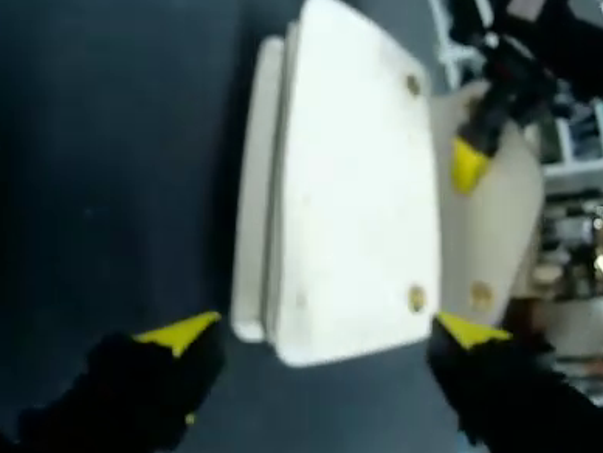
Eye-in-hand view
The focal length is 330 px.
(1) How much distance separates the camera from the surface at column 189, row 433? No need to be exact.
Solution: Approx. 15 cm.
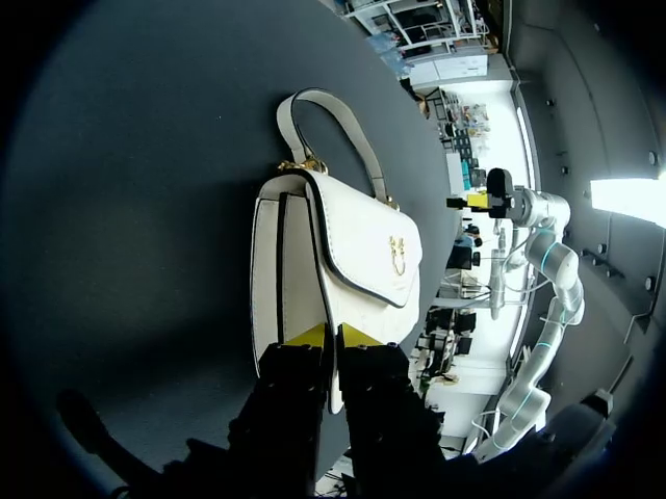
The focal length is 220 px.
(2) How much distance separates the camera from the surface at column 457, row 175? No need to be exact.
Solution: Approx. 142 cm.
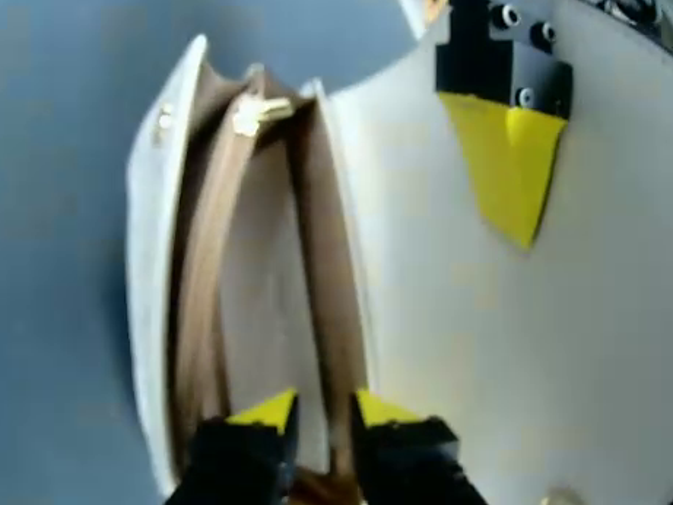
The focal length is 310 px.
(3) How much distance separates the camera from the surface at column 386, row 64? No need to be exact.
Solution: Approx. 37 cm.
